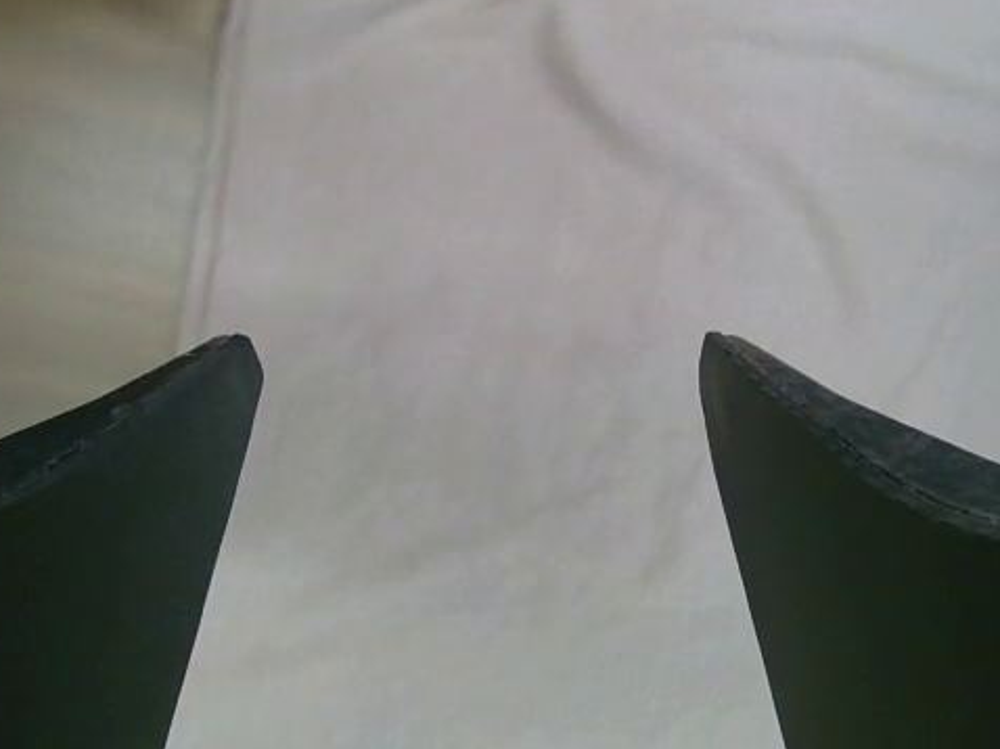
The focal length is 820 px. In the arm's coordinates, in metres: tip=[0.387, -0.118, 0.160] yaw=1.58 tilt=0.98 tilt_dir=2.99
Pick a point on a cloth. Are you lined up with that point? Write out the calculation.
Cloth: pixel (777, 51)
Going straight down, the gripper lands at: (399, 335)
Error right in the image ≈ 0.147 m
Error up in the image ≈ 0.111 m
Image right, in the arm's axes = (cos(yaw), sin(yaw)) = (cos(1.58), sin(1.58)) = (-0.009, 1.000)
Image up, in the arm's axes = (-sin(yaw), cos(yaw)) = (-1.000, -0.009)
Move = error right × image right + error up × image up = 0.147 × (-0.009, 1.000) + 0.111 × (-1.000, -0.009) = (-0.112, 0.146) m
Goal = tip + move = (0.387, -0.118) + (-0.112, 0.146) = (0.275, 0.028) m
Distance to move = √((-0.112)² + 0.146²) = 0.184 m
Lined up (within 0.02 m)? 0.184 ≥ 0.02, so no
